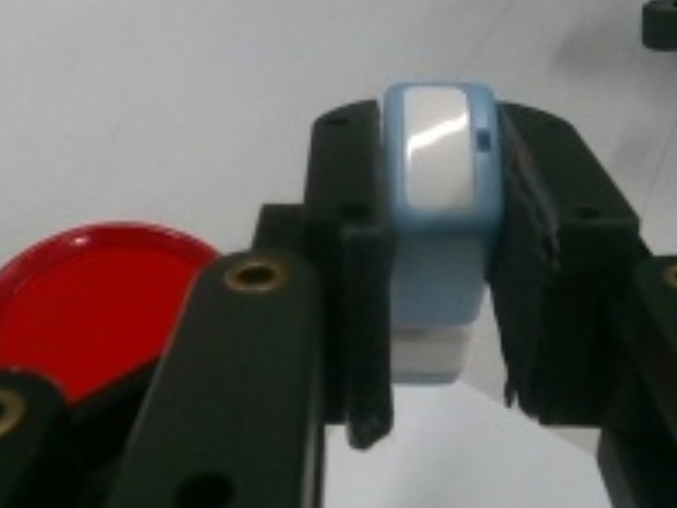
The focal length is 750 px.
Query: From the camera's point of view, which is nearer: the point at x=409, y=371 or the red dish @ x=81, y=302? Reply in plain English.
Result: The point at x=409, y=371 and the red dish @ x=81, y=302 differ in depth, and the closer of them is the point at x=409, y=371.
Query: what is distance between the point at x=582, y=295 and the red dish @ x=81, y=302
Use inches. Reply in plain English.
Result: The point at x=582, y=295 and the red dish @ x=81, y=302 are 6.2 in apart.
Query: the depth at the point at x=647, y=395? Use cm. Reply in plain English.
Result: Seen from the camera, the point at x=647, y=395 lies at a depth of 7.8 cm.
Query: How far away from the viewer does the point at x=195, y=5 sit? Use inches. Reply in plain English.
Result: The point at x=195, y=5 sits 12.6 in from the camera.
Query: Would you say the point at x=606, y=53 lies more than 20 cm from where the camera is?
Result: yes
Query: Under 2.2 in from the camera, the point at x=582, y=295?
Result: no
